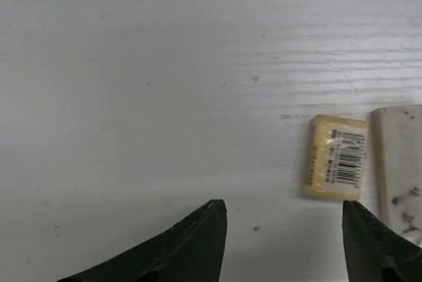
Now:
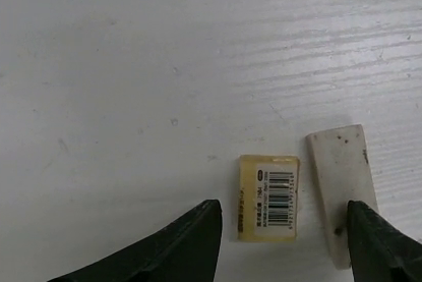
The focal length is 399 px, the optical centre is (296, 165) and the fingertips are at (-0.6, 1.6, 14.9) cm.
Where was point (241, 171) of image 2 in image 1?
[316, 128]
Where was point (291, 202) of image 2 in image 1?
[359, 162]
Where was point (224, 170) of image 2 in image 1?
[298, 128]
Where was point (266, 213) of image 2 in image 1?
[336, 170]
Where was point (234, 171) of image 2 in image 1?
[308, 129]
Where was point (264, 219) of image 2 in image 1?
[333, 176]
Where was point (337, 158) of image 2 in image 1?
[401, 132]
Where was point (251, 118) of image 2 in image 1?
[327, 85]
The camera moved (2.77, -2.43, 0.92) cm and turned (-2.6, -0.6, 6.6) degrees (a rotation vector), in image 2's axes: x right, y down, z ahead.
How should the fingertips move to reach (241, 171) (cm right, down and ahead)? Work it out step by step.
Match in image 1: (316, 128)
Lens distortion: small
With the camera's turn undone = (316, 128) rotated by (2.6, 0.6, -6.6) degrees = (315, 107)
Disparity in x = 315 − 241 = 74 px
Pixels from centre = 315 − 296 = 19 px
Depth = (focal length × move right − pixels from centre × move ahead) / disparity = (399 × 2.77 − 19 × 0.92) / 74 = (1105.23 − 17.48) / 74 = 1087.75 / 74 = 14.7 cm
Right of the camera = (x − centre x) × depth / focal length = (241 − 296) × 14.7 / 399 = -2.0 cm
Down from the camera = (y − centre y) × depth / focal length = (171 − 165) × 14.7 / 399 = 0.2 cm
From the fingertips = (right, down, depth) − fingertips = (-2.0, 0.2, 14.7) − (-0.6, 1.6, 14.9) = (-1.4, -1.4, -0.2) cm
Is that point where the fingertips would close? maybe
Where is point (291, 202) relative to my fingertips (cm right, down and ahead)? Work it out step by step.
Match in image 1: (359, 162)
Lens distortion: small
With the camera's turn undone = (359, 162) rotated by (2.6, 0.6, -6.6) degrees = (362, 136)
Disparity in x = 362 − 291 = 71 px
Pixels from centre = 362 − 296 = 66 px
Depth = (focal length × move right − pixels from centre × move ahead) / disparity = (399 × 2.77 − 66 × 0.92) / 71 = (1105.23 − 60.72) / 71 = 1044.51 / 71 = 14.7 cm
Right of the camera = (x − centre x) × depth / focal length = (291 − 296) × 14.7 / 399 = -0.2 cm
Down from the camera = (y − centre y) × depth / focal length = (202 − 165) × 14.7 / 399 = 1.4 cm
From the fingertips = (right, down, depth) − fingertips = (-0.2, 1.4, 14.7) − (-0.6, 1.6, 14.9) = (0.4, -0.2, -0.2) cm
Is that point where the fingertips would close? yes
